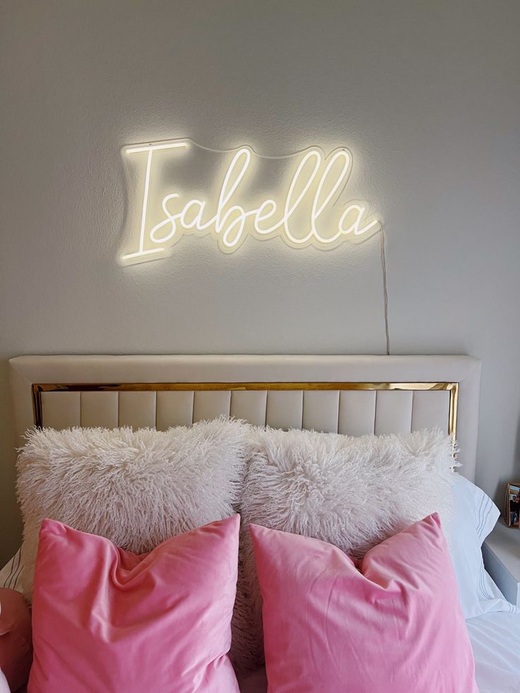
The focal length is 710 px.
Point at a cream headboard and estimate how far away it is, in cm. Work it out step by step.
Pixel: (253, 394)
Endpoints: (13, 387), (475, 398)
Apparent span = sqrt((475 - 13)^2 + (398 - 387)^2) = 462 px
Physical span: about 154.4 cm
Depth = focal length * physical span / apparent span = 710 * 154.4 / 462 = 237.3 cm
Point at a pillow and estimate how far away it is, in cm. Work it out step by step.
Pixel: (336, 498)
Endpoints: (241, 557), (446, 434)
Apparent span = sqrt((446 - 241)^2 + (557 - 434)^2) = 239 px
Physical span: about 67.3 cm
Depth = focal length * physical span / apparent span = 710 * 67.3 / 239 = 199.9 cm
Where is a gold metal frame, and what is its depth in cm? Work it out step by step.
Pixel: (255, 386)
Endpoints: (32, 389), (456, 393)
Apparent span = sqrt((456 - 32)^2 + (393 - 389)^2) = 424 px
Physical span: about 141.5 cm
Depth = focal length * physical span / apparent span = 710 * 141.5 / 424 = 236.9 cm
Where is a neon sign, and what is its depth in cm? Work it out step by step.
Pixel: (245, 209)
Endpoints: (141, 203), (362, 203)
Apparent span = 362 - 141 = 221 px
Physical span: about 73.5 cm
Depth = focal length * physical span / apparent span = 710 * 73.5 / 221 = 236.1 cm
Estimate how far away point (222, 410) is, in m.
2.351
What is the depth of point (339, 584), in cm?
176.8
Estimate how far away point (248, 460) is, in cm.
204.9
